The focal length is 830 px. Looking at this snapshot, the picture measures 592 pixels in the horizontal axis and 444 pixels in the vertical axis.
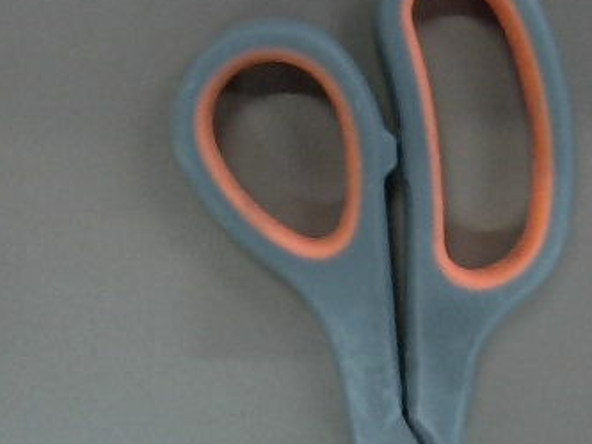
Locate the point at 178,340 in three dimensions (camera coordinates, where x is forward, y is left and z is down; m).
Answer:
(0.180, 0.025, 0.026)

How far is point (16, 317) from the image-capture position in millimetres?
179

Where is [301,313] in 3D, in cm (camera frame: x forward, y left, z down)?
(17.8, -0.1, 2.0)

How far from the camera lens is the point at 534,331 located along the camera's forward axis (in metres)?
0.179

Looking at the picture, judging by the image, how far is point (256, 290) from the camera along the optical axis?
0.584 ft

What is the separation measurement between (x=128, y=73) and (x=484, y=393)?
103 mm

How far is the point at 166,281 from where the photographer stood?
0.584 ft

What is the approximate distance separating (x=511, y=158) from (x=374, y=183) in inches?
1.18

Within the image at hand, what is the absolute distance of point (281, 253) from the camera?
0.173 metres

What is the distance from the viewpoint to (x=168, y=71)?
0.171 metres

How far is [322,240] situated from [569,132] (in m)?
0.056

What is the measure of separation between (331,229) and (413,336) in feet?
0.094

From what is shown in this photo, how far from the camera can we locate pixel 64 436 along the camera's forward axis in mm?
184

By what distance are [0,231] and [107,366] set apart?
37mm

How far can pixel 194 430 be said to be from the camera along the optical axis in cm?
18.3

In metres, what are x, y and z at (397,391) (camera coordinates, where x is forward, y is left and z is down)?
(0.177, -0.022, 0.037)

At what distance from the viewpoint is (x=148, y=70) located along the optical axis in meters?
0.171
